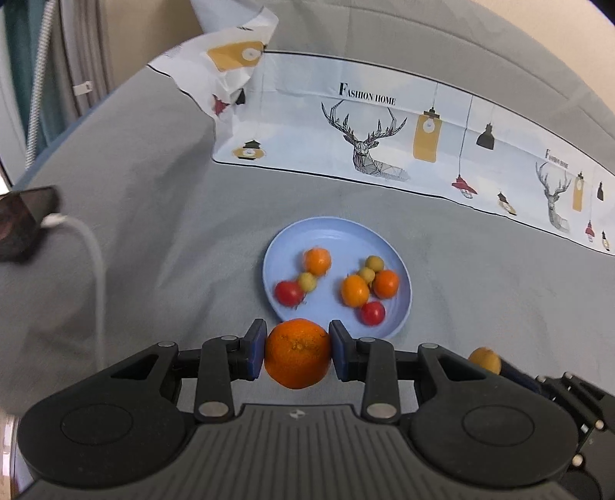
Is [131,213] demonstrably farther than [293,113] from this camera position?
No

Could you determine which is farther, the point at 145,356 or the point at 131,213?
the point at 131,213

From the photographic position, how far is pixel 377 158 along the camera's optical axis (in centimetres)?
56.9

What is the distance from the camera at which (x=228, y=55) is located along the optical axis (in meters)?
0.43

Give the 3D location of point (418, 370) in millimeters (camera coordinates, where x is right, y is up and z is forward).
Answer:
(42, -40, 89)

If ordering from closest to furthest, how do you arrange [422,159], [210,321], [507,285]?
1. [210,321]
2. [507,285]
3. [422,159]

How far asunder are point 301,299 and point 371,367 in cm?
25.2

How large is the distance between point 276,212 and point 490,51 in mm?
625

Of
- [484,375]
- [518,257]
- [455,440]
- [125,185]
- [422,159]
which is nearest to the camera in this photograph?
[455,440]

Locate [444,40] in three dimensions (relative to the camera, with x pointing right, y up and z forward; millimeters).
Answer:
(312, 468, 425)

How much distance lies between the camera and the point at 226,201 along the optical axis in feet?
1.41

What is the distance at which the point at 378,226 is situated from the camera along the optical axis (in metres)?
0.45

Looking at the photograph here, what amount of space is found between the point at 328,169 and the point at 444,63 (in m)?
0.37

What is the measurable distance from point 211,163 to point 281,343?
0.43 m

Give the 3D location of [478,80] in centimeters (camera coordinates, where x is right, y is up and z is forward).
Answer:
(41.3, 40.6, 46.9)

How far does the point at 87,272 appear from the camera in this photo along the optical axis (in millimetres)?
190

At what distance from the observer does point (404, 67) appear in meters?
0.48

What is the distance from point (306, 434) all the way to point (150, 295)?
1.002 ft

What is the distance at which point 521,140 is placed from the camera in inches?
20.95

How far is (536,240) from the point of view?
1.678 ft

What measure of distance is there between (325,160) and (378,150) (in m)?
0.14

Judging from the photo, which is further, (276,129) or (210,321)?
(276,129)

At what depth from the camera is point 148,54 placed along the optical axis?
23.94 inches
